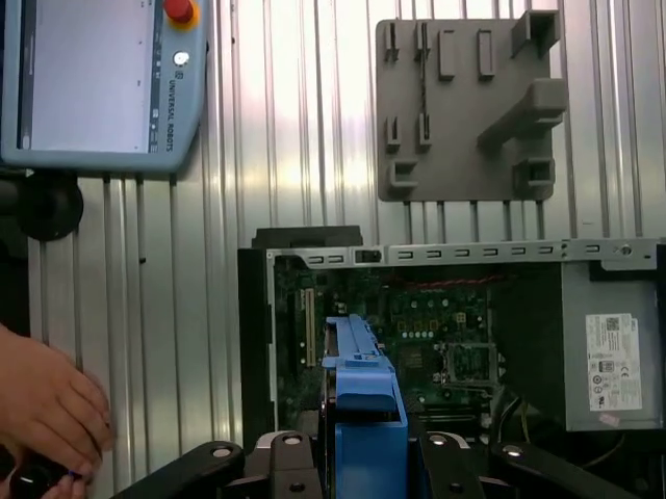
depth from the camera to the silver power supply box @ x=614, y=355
The distance from the camera to the silver power supply box @ x=614, y=355 is 33.3 cm.
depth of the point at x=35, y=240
The distance from the camera to the point at x=35, y=240 is 49.4 cm.
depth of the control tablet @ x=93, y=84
The distance from the camera to the control tablet @ x=93, y=84 is 46.7 cm.
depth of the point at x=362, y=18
The distance from the camera to the point at x=362, y=18 is 49.6 cm.
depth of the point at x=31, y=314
The distance from the camera to the point at x=31, y=314 is 49.2 cm.
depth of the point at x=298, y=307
The distance from the camera to the point at x=298, y=307 is 47.2 cm.
